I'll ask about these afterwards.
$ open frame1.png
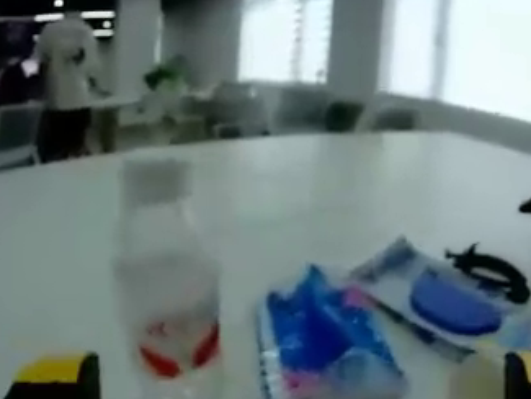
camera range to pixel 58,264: 14 inches.
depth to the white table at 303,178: 29 inches.
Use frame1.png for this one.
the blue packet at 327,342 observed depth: 9 inches.
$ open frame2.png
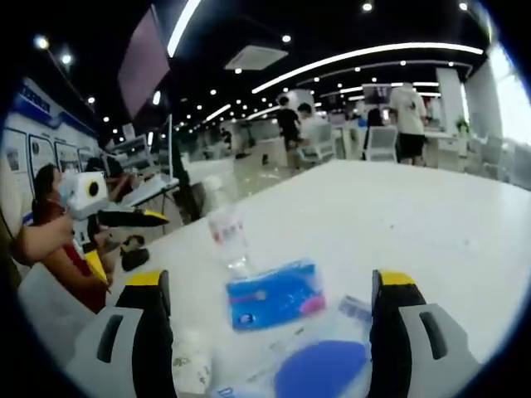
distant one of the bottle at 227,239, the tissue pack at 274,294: The bottle.
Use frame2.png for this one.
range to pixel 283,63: 130 inches.
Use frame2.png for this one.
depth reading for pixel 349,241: 12 inches.
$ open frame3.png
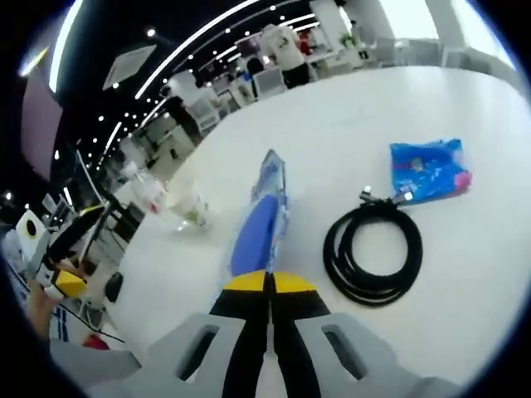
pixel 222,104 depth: 105 inches.
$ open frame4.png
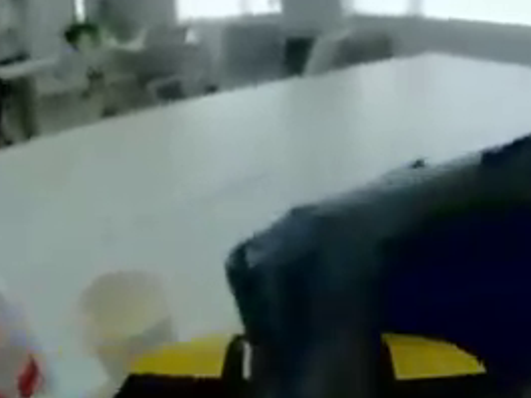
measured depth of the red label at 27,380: 8 inches.
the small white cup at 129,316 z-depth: 10 inches.
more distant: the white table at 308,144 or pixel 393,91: Pixel 393,91.
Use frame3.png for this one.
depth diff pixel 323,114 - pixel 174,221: 4 inches.
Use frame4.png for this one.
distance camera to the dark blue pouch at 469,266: 5 inches.
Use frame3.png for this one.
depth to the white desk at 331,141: 12 inches.
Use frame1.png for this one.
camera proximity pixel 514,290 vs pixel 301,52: Pixel 514,290.
